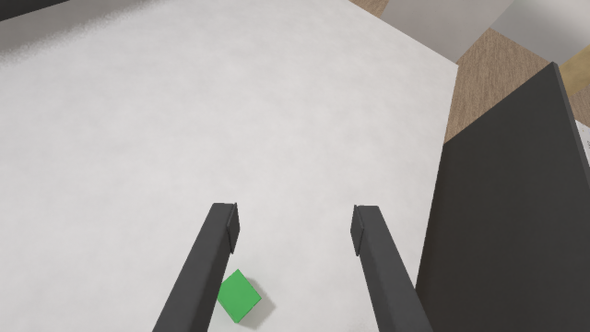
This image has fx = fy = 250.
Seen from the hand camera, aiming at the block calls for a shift down.
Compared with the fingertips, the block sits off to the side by 8.0 centimetres to the left.
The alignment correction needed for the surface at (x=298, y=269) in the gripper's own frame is 0.3 centimetres to the right and 28.1 centimetres down.
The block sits 34.3 centimetres from the camera.
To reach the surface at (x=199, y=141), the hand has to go left.
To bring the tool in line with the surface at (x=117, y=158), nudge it left.
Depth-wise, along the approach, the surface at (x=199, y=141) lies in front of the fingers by 36.4 centimetres.
